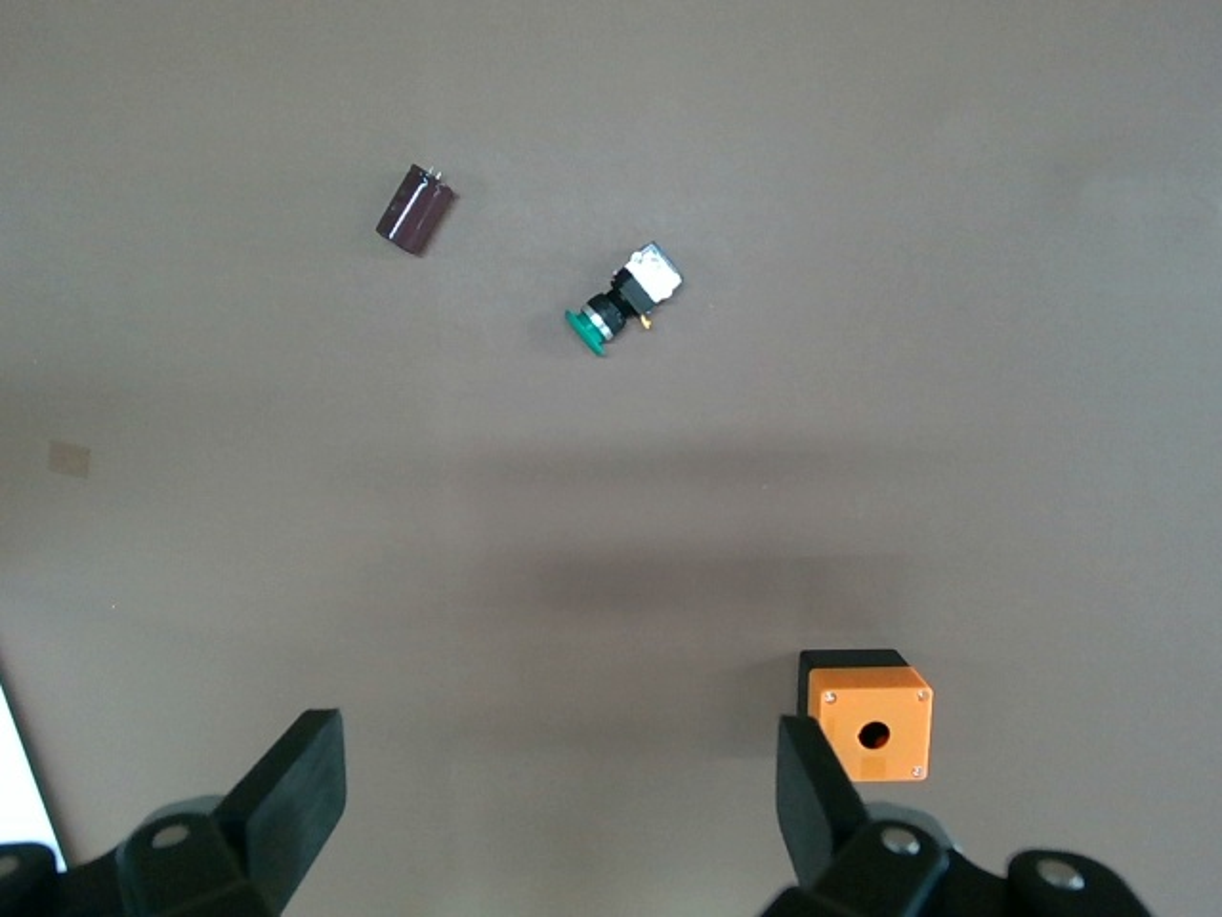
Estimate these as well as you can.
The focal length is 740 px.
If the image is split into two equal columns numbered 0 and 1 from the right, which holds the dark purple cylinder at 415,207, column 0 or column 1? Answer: column 1
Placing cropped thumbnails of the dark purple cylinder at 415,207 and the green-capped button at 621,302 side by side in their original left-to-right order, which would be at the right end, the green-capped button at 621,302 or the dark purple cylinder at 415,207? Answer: the green-capped button
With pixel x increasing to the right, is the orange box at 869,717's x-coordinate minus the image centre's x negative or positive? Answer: positive
